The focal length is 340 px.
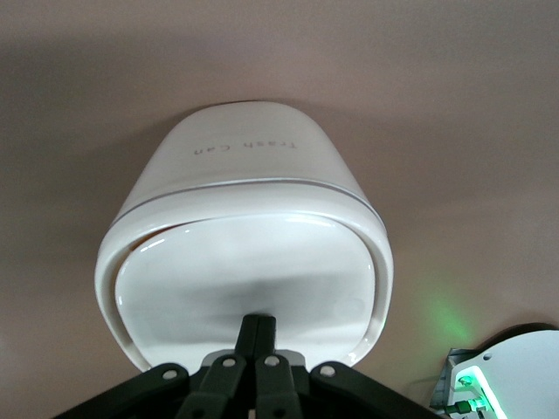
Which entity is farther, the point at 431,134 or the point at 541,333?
the point at 541,333

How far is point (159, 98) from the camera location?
22.2cm

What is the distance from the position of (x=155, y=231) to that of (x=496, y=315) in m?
0.44

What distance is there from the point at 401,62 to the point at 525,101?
0.345 feet

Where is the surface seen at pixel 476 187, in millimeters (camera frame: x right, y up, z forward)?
(167, 20, 289)

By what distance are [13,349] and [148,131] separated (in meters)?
0.31

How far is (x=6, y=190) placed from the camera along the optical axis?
0.25 m

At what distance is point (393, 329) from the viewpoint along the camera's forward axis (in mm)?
404

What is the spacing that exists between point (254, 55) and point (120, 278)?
0.515ft

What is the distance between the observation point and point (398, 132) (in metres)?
0.25

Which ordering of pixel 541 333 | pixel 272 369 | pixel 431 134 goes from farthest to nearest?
pixel 541 333, pixel 431 134, pixel 272 369

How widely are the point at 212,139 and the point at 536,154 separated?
10.52 inches

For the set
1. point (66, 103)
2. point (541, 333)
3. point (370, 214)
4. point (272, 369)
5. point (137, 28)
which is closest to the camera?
point (272, 369)

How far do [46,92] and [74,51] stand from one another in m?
0.03

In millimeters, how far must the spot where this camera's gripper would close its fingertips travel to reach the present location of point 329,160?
82

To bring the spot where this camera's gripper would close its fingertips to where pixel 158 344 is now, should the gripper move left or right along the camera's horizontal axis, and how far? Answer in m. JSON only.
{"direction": "left", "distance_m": 0.046}

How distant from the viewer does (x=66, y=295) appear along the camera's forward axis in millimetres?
320

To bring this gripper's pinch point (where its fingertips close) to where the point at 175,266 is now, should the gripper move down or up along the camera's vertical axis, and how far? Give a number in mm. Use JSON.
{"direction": "up", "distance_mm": 32}

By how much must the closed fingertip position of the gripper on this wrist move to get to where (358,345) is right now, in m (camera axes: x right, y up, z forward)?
(0.047, -0.015, 0.014)

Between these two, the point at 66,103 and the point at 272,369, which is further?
the point at 66,103

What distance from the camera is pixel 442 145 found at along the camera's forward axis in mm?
262

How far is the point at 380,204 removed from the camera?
291mm

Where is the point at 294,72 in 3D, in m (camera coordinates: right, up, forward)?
(0.007, 0.090, 0.221)

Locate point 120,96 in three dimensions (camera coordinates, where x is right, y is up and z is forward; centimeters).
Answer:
(-10.7, 7.5, 21.9)

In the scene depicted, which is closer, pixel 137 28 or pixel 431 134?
pixel 137 28

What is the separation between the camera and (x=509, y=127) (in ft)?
0.85

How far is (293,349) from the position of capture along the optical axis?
164 millimetres
